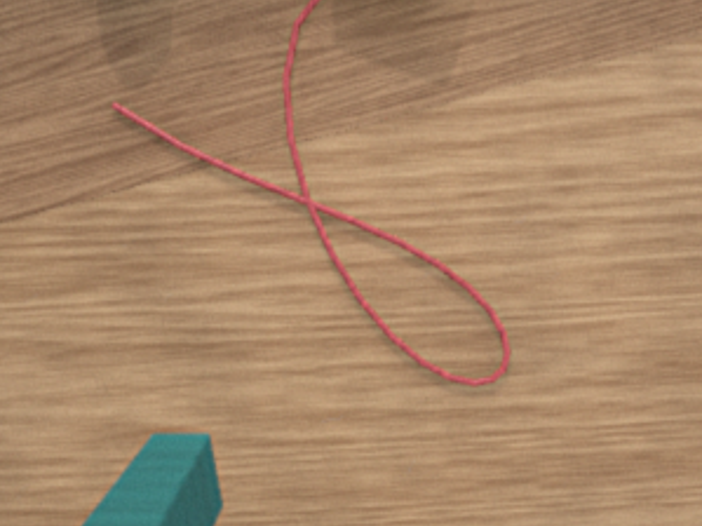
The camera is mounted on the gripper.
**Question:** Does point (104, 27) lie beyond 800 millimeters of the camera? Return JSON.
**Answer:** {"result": false}

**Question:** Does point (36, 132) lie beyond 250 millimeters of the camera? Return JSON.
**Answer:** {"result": true}

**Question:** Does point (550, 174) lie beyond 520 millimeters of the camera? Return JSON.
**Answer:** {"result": false}

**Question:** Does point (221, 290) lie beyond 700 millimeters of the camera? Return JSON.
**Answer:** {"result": false}

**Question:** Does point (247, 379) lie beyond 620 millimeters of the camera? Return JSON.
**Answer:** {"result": false}

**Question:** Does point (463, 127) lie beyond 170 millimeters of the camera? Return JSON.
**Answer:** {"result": true}

